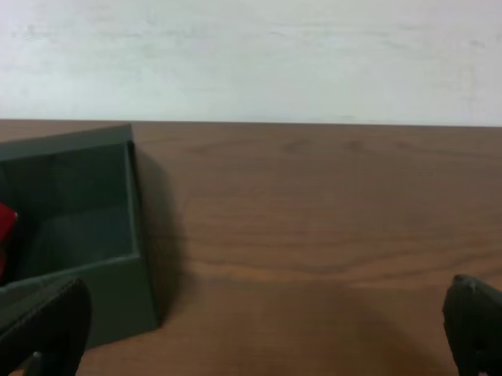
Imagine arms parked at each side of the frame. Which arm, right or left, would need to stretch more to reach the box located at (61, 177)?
right

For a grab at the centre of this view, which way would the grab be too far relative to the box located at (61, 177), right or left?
right

